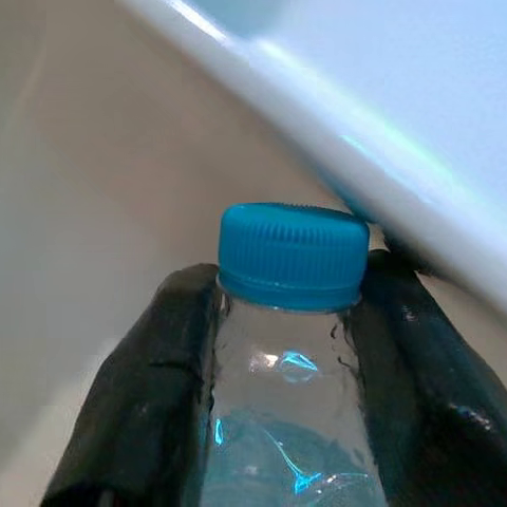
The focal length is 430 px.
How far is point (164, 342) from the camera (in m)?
0.066
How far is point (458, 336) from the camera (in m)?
0.066
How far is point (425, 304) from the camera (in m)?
0.071
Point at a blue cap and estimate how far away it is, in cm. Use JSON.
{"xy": [294, 254], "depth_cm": 7.2}
